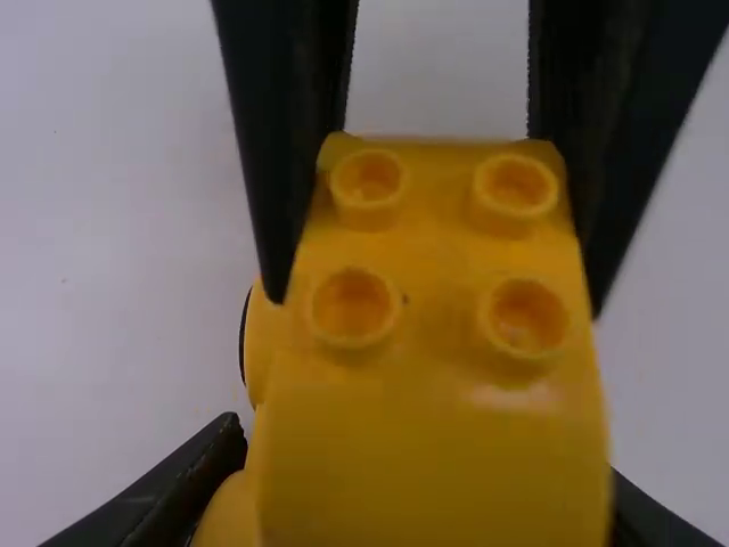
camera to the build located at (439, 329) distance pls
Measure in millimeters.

Roughly 47 millimeters.

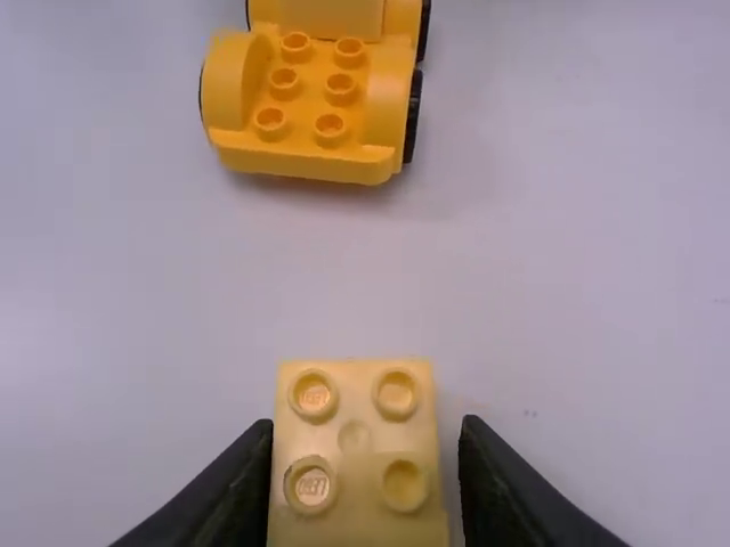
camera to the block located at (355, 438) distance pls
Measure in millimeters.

Roughly 85 millimeters.

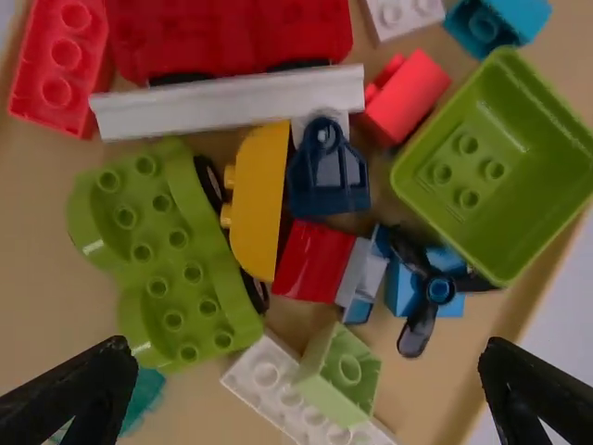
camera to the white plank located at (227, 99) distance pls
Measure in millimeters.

Roughly 133 millimeters.

